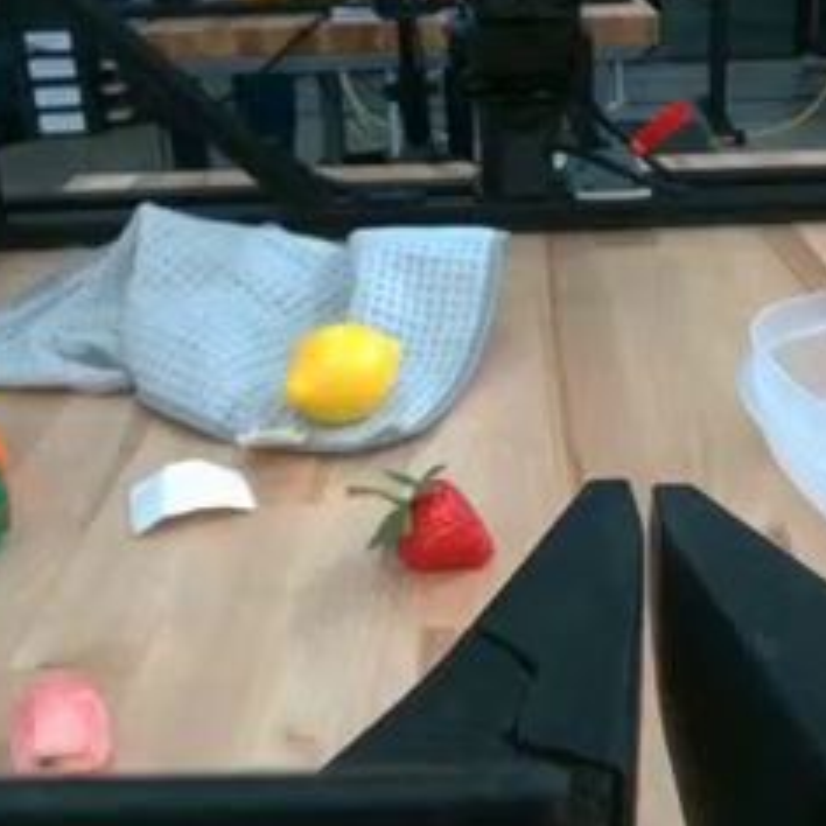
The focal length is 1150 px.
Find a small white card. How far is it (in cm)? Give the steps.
Position in the image: (197, 484)
Opposite edges: (130, 505), (242, 479)
Size in the image = √((242 - 130)² + (505 - 479)²) = 115 px
Actual size ≈ 4.3 cm
Distance from the camera = focal length × actual size / size in the image = 1150 × 4.3 / 115 = 43.0 cm
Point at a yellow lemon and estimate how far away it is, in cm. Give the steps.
Position in the image: (351, 355)
Opposite edges: (318, 421), (365, 327)
Size in the image = √((365 - 318)² + (421 - 327)²) = 105 px
Actual size ≈ 4.6 cm
Distance from the camera = focal length × actual size / size in the image = 1150 × 4.6 / 105 = 50.4 cm
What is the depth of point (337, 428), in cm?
48.9
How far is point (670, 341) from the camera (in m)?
0.584
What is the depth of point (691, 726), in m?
0.092
